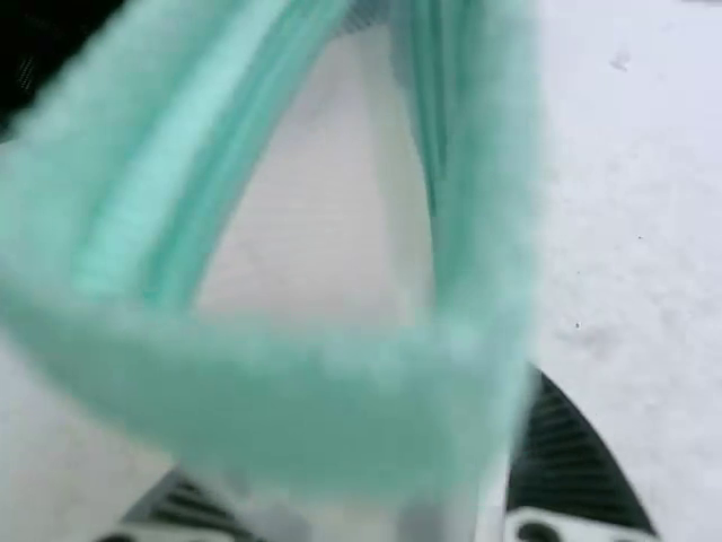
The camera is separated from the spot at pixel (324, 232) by 10 inches.
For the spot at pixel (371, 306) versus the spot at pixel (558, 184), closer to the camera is the spot at pixel (371, 306).
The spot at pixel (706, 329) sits 10 inches from the camera.
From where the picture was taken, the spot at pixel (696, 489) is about 8 inches away.
